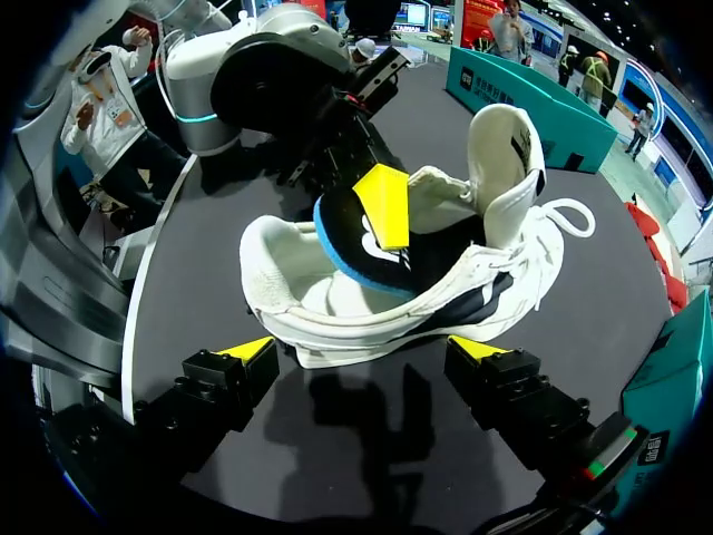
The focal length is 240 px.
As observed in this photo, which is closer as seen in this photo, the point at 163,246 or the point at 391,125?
the point at 163,246

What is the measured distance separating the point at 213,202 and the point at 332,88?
0.888 feet

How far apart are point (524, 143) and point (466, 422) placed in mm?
203

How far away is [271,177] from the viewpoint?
31.3 centimetres

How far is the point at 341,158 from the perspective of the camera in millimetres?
133

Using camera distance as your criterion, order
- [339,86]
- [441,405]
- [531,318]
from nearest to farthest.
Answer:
[339,86]
[441,405]
[531,318]

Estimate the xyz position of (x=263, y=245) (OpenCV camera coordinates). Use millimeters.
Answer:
(-43, -5, 101)

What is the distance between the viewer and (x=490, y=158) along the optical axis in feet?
0.352

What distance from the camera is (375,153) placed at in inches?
4.44

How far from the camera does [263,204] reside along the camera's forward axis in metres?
0.284

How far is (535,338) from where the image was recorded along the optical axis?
0.177 meters

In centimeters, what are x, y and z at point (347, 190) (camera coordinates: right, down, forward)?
(-0.6, -3.5, 12.1)

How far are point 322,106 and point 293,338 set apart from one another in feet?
0.456

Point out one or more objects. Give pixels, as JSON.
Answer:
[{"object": "firmer sole", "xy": [432, 255]}]

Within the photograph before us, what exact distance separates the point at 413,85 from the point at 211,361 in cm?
71.7

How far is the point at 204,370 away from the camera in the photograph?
0.199 feet

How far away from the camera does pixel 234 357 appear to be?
0.241 feet

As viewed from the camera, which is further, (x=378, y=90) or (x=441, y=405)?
(x=441, y=405)
